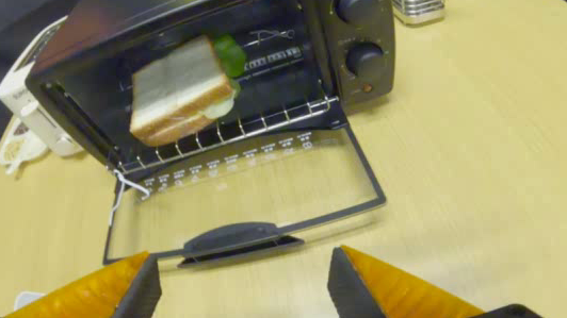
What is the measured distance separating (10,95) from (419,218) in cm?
51.4

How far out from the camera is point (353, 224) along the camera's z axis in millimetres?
307

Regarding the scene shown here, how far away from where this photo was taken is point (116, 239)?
0.347 m

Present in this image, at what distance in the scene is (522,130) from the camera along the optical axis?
0.314m

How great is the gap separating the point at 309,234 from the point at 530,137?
0.880 feet

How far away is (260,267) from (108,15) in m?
0.313

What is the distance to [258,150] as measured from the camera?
1.283ft

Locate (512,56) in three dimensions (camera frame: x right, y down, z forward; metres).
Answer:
(0.328, -0.150, 0.382)

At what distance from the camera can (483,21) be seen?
438 mm

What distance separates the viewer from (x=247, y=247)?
300 mm

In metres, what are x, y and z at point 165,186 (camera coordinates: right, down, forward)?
(-0.136, 0.039, 0.385)

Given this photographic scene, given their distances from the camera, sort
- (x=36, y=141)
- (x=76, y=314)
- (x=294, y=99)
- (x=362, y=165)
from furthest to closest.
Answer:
(x=36, y=141) > (x=294, y=99) > (x=362, y=165) > (x=76, y=314)

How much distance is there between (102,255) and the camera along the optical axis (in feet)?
1.102

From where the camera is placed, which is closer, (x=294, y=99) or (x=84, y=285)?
(x=84, y=285)

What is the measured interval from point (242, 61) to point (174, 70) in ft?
0.333

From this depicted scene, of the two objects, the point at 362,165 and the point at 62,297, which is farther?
the point at 362,165

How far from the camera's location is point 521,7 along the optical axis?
0.440 meters

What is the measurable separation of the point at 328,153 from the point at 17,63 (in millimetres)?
467

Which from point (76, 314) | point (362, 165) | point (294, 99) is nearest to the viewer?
point (76, 314)

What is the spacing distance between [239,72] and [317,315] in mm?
327

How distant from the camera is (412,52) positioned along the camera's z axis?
433 millimetres

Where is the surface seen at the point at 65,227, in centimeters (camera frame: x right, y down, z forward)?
(-27.7, 11.1, 37.3)

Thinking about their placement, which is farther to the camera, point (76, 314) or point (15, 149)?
point (15, 149)
